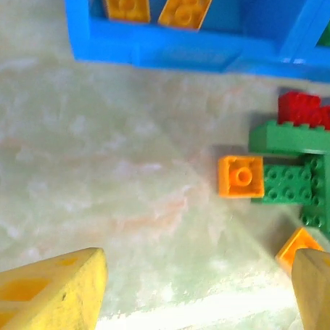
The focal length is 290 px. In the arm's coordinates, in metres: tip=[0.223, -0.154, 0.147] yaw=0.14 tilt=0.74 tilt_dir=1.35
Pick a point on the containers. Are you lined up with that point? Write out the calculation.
Containers: pixel (181, 54)
Spot straight below the gripper: (147, 221)
Error right in the picture ≈ 0.013 m
Error up in the picture ≈ 0.115 m
Picture right, in the arm's axes = (cos(yaw), sin(yaw)) = (cos(0.14), sin(0.14)) = (0.990, 0.140)
Picture up, in the arm's axes = (-sin(yaw), cos(yaw)) = (-0.140, 0.990)
Move = error right × picture right + error up × picture up = 0.013 × (0.990, 0.140) + 0.115 × (-0.140, 0.990) = (-0.003, 0.116) m
Target = tip + move = (0.223, -0.154) + (-0.003, 0.116) = (0.220, -0.038) m
Distance to move = √((-0.003)² + 0.116²) = 0.116 m
Lined up (within 0.02 m)? 0.116 ≥ 0.02, so no
